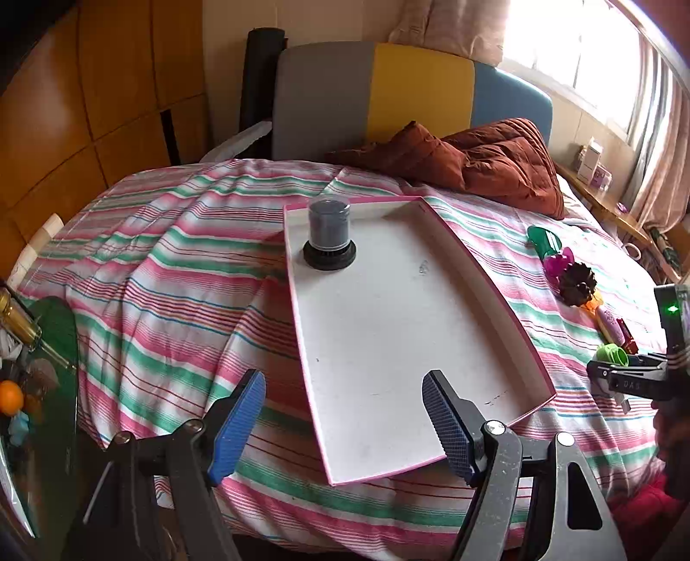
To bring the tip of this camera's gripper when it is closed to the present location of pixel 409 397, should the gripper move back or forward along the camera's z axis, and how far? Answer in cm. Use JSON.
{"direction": "forward", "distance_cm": 5.8}

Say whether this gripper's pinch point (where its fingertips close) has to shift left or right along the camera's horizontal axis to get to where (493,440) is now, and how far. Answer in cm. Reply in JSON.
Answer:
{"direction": "right", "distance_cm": 4.6}

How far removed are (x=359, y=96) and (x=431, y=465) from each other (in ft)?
3.413

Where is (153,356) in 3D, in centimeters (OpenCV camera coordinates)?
(-18.0, 5.2, 20.1)

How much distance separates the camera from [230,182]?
42.0cm

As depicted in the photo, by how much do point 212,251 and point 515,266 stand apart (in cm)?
39.7

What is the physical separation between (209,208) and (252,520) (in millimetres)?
411

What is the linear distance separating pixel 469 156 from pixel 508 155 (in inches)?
3.97

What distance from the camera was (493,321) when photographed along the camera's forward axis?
0.756 ft

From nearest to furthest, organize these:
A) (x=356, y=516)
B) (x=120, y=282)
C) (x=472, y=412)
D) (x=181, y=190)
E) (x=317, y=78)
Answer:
1. (x=472, y=412)
2. (x=356, y=516)
3. (x=120, y=282)
4. (x=181, y=190)
5. (x=317, y=78)

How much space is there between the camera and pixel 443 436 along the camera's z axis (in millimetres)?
83

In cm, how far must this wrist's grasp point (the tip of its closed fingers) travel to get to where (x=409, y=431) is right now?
8.6

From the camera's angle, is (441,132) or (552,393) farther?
(441,132)

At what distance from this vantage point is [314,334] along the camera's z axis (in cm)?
22.2

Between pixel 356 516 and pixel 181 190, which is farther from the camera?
pixel 181 190

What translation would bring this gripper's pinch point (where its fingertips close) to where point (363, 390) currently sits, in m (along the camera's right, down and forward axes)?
(0.016, 0.032, 0.061)

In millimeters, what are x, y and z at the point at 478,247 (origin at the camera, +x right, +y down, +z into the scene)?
(184, -73, 320)

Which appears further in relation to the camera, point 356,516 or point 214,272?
point 214,272

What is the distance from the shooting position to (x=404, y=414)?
17.9cm

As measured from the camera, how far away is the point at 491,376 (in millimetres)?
197

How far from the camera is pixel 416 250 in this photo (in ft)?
0.987

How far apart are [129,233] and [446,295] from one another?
48.9 cm

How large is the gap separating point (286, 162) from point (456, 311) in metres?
0.441

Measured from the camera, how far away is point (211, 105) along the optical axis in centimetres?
99.7

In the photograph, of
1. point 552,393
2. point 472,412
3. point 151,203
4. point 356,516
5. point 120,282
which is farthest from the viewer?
point 151,203

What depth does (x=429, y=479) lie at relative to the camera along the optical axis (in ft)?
0.491

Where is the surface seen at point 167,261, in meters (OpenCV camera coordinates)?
(-0.229, -0.053, 0.289)
